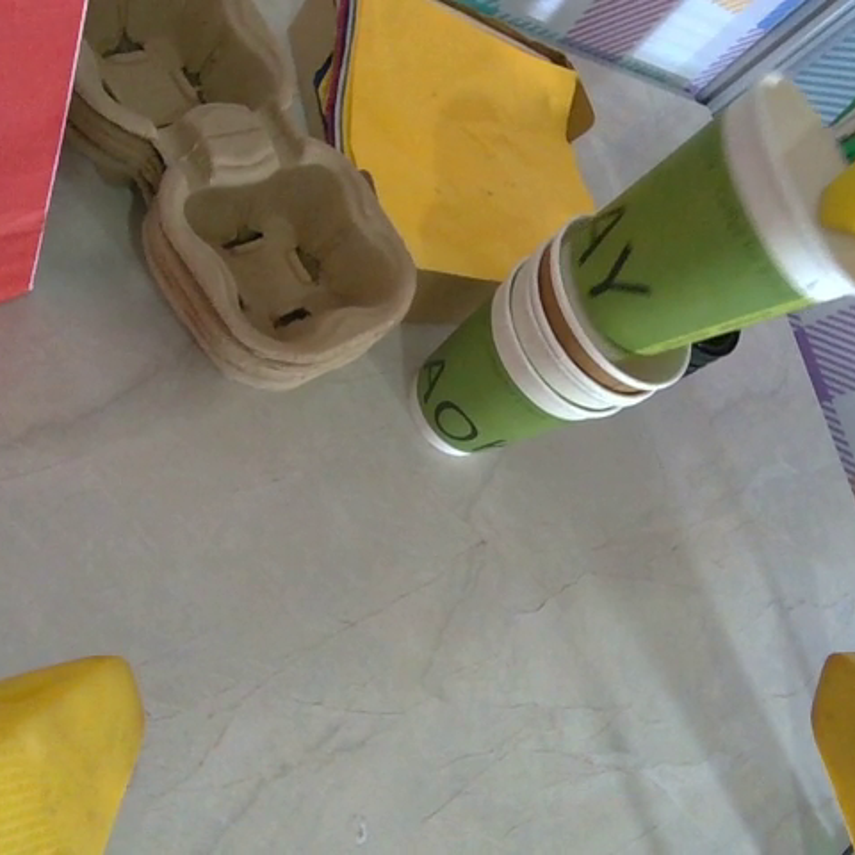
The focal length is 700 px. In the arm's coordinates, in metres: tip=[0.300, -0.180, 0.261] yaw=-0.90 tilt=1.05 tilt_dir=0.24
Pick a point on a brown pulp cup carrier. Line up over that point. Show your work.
Brown pulp cup carrier: at (278, 259)
Going straight down, the gripper lands at: (100, 744)
Offset right in the picture ~ 0.028 m
Offset up in the picture ~ 0.222 m
Picture right, in the arm's axes = (cos(yaw), sin(yaw)) = (cos(-0.90), sin(-0.90)) = (0.622, -0.783)
Picture up, in the arm's axes = (-sin(yaw), cos(yaw)) = (0.783, 0.622)
Move = offset right * picture right + offset up * picture up = 0.028 * (0.622, -0.783) + 0.222 * (0.783, 0.622) = (0.191, 0.116) m
Goal = tip + move = (0.300, -0.180) + (0.191, 0.116) = (0.491, -0.064) m
Length of the move = sqrt(0.191**2 + 0.116**2) = 0.223 m
Lined up before moving (within 0.02 m)? 0.223 >= 0.02, so no
